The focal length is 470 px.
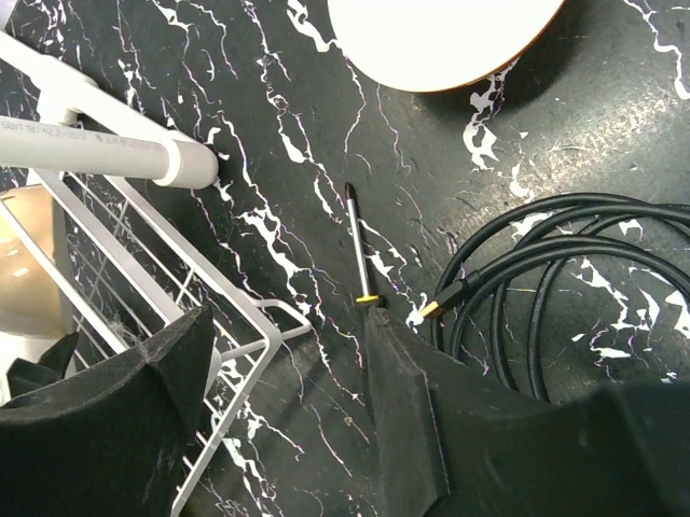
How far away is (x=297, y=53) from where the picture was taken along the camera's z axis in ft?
1.036

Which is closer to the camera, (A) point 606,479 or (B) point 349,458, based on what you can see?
(A) point 606,479

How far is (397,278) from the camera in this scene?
11.50 inches

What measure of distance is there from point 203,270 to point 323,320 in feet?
0.286

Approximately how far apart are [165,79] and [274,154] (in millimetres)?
133

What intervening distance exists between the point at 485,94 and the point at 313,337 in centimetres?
18.6

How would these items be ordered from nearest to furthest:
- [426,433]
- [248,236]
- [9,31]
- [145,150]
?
[426,433] → [145,150] → [248,236] → [9,31]

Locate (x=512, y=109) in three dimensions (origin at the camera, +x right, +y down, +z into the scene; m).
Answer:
(0.088, -0.079, 0.255)

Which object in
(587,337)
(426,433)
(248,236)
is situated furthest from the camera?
(248,236)

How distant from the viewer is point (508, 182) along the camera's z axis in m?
0.258

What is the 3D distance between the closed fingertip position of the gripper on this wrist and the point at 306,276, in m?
0.175

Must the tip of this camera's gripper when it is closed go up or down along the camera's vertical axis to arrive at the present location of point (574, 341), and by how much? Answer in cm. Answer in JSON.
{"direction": "down", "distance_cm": 2.4}

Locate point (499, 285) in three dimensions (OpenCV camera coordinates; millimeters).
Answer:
(83, 15, 258)

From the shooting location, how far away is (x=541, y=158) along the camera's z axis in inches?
9.84

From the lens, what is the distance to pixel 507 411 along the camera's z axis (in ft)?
0.217

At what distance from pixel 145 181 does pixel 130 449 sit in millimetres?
363

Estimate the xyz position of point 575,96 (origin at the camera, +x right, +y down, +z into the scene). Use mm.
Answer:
(114, -81, 241)

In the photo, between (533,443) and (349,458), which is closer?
(533,443)

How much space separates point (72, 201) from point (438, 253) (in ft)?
0.747

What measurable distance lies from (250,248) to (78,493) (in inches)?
11.44

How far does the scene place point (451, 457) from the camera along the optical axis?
6.3cm

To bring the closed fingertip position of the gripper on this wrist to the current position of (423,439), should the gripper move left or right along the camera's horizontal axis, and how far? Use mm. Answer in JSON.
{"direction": "right", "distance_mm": 31}

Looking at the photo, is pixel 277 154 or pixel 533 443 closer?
pixel 533 443

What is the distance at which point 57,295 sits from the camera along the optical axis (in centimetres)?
30.7

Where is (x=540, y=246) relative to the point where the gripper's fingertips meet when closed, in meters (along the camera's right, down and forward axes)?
(0.118, -0.025, 0.096)

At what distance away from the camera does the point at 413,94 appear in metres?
0.280

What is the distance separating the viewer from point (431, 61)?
8.90 inches
